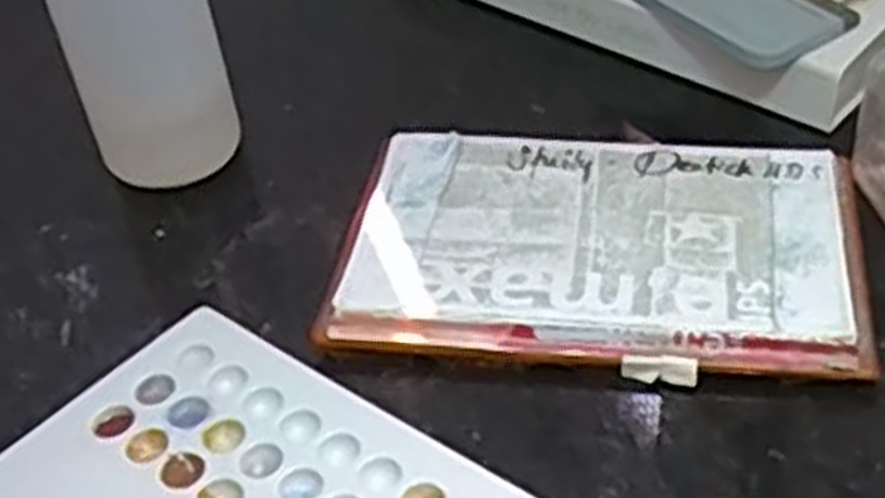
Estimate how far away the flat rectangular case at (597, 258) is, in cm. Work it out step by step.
Opposite edges: (342, 247), (866, 272)
True size ≈ 15.8 cm
Apparent size = √((866 − 342)² + (272 − 247)²) = 525 px
Focal length ≈ 1120 px
Depth = focal length × true size ÷ apparent size = 1120 × 15.8 ÷ 525 = 33.7 cm
